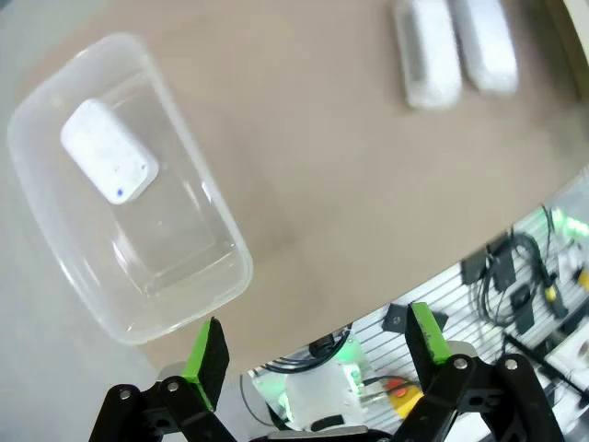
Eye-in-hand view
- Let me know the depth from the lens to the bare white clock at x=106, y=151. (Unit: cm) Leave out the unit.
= 35.6
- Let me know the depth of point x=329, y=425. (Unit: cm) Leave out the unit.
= 47.2
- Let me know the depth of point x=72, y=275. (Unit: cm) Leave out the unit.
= 33.1
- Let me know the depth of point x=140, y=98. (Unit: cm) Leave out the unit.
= 39.3
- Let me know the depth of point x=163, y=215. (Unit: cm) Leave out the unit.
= 42.9
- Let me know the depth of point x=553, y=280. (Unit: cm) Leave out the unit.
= 66.8
